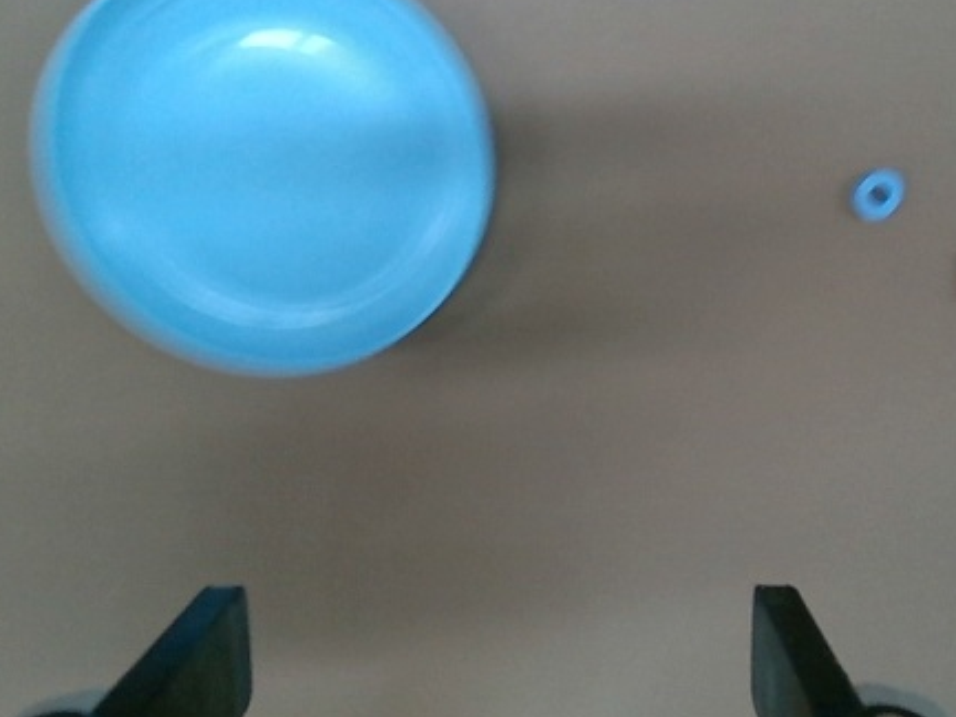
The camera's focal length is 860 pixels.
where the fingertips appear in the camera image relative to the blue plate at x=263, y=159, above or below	below
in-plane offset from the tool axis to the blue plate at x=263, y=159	5.1 in to the left, 3.9 in up
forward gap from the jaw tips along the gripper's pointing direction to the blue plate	9.8 in
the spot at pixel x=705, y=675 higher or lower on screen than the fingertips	lower
